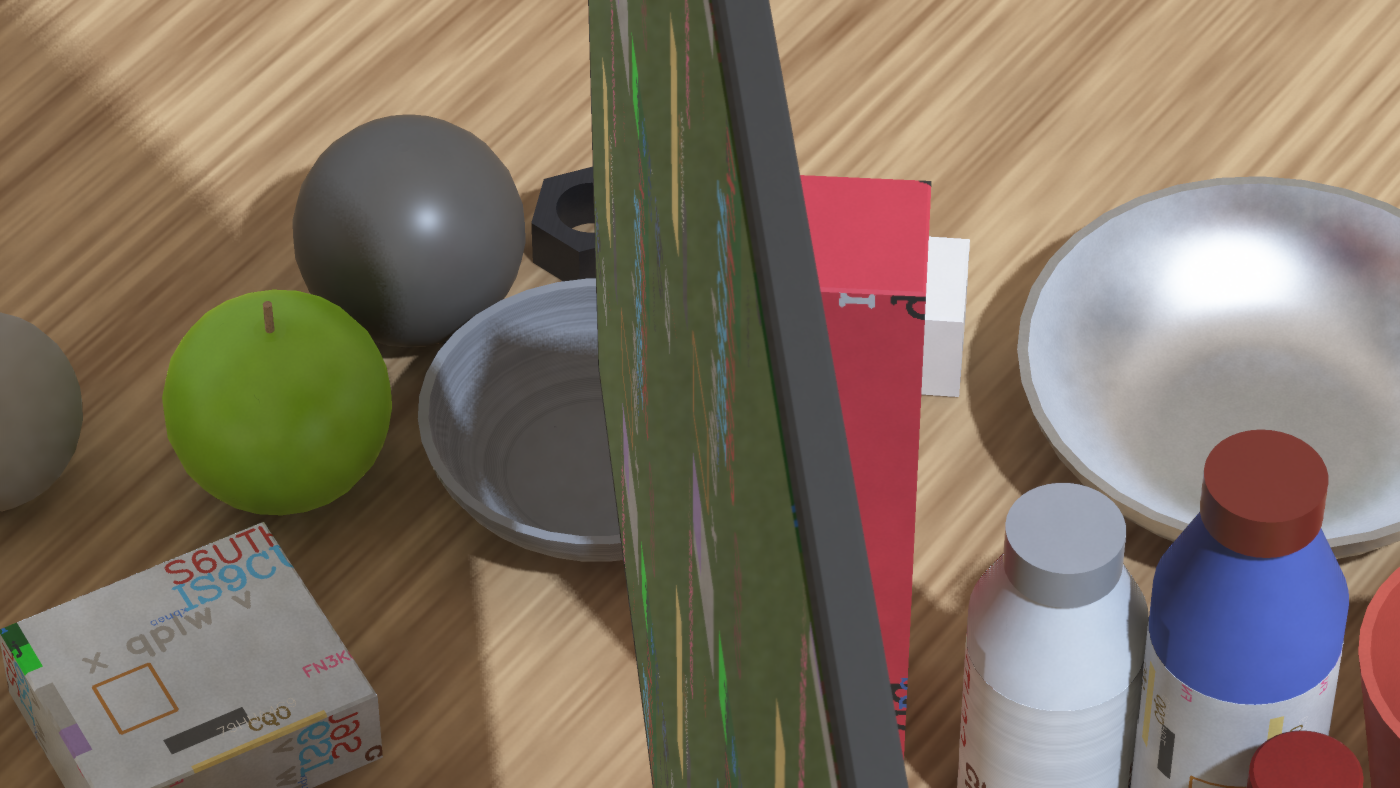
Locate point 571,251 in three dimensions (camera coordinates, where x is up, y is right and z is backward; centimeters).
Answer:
(4.1, -3.7, -134.4)

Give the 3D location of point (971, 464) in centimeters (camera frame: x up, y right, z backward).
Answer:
(-2.0, 7.7, -130.8)

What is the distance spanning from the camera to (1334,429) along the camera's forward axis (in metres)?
1.31

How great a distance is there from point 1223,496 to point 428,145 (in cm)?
29.5

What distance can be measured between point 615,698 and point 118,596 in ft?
0.45

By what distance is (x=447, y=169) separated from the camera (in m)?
1.30

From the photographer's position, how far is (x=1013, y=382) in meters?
1.33

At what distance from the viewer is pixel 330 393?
125.9 cm

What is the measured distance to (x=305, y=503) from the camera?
127.3cm

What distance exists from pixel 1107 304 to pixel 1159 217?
3.0cm

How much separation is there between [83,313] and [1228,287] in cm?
33.4

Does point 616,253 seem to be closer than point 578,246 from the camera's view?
Yes

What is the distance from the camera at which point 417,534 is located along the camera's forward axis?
129.1 centimetres

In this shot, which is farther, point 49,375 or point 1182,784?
point 49,375

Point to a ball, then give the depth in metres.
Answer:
(409,228), 1.291 metres

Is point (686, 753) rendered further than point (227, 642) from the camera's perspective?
No

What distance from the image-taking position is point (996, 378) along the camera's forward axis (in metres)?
1.33

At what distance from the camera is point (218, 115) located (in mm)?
1405
